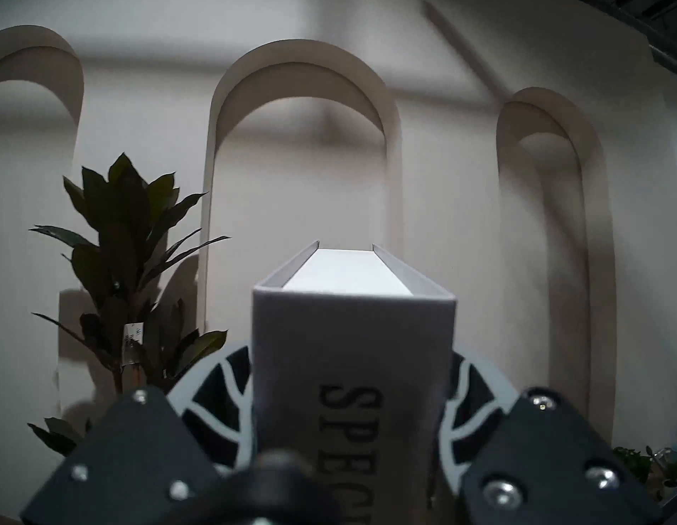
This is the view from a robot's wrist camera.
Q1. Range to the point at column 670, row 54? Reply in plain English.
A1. The depth is 2.25 m.

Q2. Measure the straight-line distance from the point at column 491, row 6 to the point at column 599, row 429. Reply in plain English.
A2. Around 2.45 m.

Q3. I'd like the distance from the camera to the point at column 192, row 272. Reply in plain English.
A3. 1.23 m from the camera.

